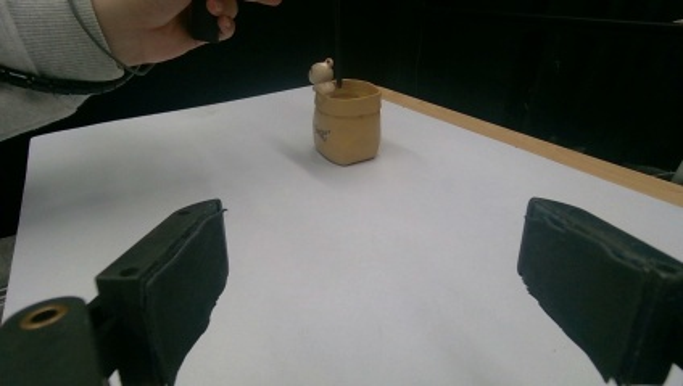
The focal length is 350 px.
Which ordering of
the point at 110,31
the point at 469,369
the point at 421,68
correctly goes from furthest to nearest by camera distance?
the point at 421,68
the point at 110,31
the point at 469,369

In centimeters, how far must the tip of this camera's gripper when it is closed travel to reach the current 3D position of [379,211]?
20.9

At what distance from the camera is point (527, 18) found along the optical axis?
109.6cm

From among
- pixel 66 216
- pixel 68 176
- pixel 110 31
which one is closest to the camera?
pixel 110 31

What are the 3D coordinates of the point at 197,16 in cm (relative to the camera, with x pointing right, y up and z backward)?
(-13.0, 15.9, -31.4)

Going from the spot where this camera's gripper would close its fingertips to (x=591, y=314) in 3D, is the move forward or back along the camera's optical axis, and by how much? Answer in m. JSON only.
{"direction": "back", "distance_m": 0.042}

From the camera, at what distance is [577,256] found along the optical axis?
0.242 ft

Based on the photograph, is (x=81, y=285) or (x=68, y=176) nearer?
(x=81, y=285)

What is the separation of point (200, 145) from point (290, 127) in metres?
0.123

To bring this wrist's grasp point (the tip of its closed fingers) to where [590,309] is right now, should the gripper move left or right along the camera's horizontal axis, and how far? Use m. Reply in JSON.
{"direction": "right", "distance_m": 0.042}

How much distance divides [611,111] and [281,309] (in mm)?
2075

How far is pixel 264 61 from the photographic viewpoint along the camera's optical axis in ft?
3.723

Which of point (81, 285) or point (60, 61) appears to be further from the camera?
point (60, 61)

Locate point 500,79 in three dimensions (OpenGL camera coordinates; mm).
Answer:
(672, 479, -1472)

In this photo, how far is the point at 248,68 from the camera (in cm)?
111.0

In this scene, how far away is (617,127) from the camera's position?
172.4 centimetres

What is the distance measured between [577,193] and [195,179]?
0.390m

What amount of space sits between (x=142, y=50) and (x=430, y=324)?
31.7 cm

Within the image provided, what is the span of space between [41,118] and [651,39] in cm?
120.5

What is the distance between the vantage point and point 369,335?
0.209m

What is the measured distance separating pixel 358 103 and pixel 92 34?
0.233 metres

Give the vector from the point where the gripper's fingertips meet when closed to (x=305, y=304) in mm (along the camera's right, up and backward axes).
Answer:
(-32, -67, -116)

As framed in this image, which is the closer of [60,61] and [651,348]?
[651,348]

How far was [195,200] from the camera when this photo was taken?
33.5 centimetres

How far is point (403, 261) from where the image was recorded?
26.3 centimetres

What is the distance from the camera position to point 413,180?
36.8 centimetres

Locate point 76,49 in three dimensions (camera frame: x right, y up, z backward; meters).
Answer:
(-0.213, 0.116, -0.279)
